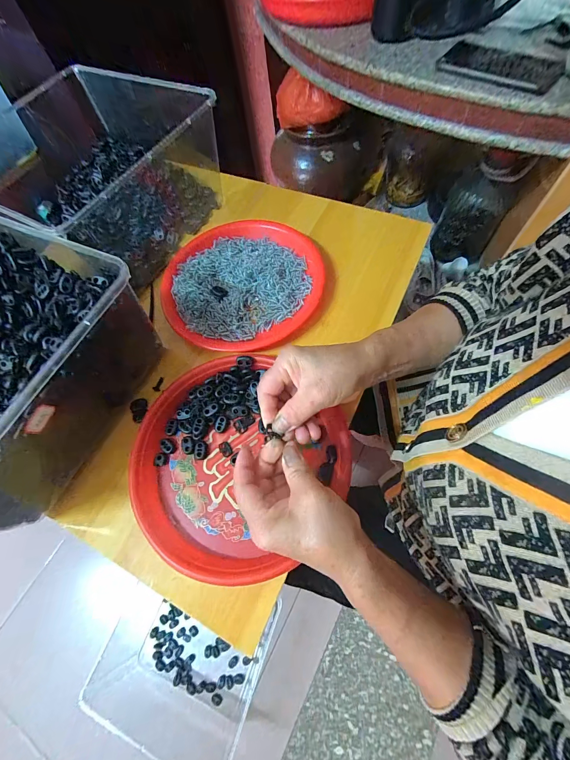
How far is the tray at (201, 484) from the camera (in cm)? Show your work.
Edge pixels: (241, 355), (241, 586)
Real size ≈ 26.0 cm
Size in the image = 586 − 355 = 231 px
Focal length ≈ 300 px
Depth = focal length × real size ÷ size in the image = 300 × 26.0 ÷ 231 = 33.8 cm
